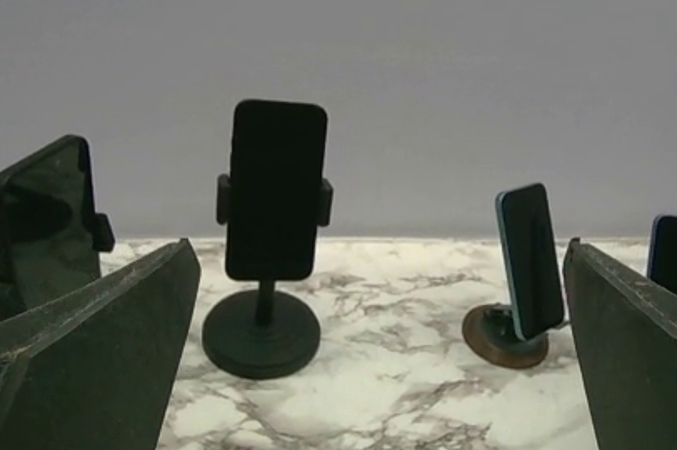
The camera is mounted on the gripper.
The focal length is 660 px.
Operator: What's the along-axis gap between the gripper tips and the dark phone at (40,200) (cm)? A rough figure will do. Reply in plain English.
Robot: The fingertips would draw level with the dark phone at (40,200) after a forward move of 13 centimetres.
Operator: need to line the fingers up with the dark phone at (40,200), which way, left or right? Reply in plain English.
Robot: The dark phone at (40,200) is positioned to the gripper's left.
